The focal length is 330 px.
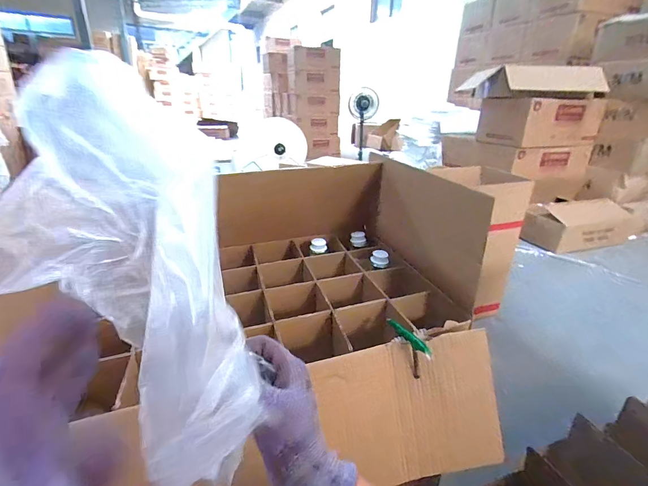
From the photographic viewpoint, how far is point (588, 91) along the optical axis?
5.997 feet

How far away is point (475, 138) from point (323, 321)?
222.4 cm

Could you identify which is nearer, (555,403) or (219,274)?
(219,274)

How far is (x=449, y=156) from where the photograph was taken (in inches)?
106.43

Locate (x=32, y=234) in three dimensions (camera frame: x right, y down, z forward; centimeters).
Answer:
(-21.2, -0.6, 24.3)

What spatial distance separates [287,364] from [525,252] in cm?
192.5

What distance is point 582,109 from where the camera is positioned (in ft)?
6.228

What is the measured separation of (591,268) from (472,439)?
64.46 inches

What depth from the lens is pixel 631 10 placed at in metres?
1.855

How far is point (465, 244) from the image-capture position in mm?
570

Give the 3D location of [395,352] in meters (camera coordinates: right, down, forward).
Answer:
(0.115, 0.178, 0.538)

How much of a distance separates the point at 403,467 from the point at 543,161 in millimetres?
2152

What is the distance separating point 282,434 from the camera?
0.265m

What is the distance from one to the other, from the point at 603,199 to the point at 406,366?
203.5cm

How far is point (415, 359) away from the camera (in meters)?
0.530

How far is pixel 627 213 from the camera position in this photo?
1.862m

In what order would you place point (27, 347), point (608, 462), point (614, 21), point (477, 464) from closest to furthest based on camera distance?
point (27, 347) → point (477, 464) → point (608, 462) → point (614, 21)

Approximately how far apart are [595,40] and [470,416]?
2.515 meters

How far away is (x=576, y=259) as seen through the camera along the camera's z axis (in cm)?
177.7

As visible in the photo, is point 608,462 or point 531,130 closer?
point 608,462

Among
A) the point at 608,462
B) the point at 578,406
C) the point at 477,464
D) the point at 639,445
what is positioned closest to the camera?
the point at 477,464

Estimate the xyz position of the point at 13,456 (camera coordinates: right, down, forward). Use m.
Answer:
(-0.145, 0.100, 0.155)

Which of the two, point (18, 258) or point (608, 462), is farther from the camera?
point (608, 462)
